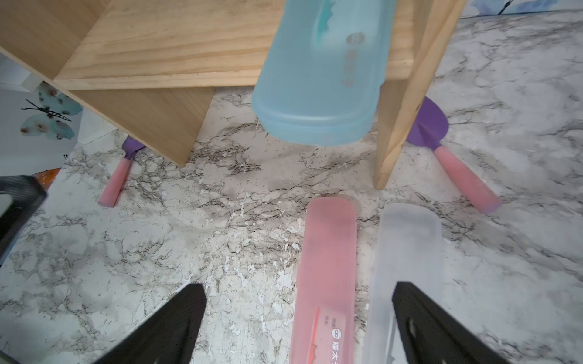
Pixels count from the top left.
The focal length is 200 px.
If the gripper's fingertips are the origin and the axes are the camera's (x right, y down, z forward), what are the purple trowel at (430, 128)'s coordinates in cm?

(22.3, -13.1, 23.7)

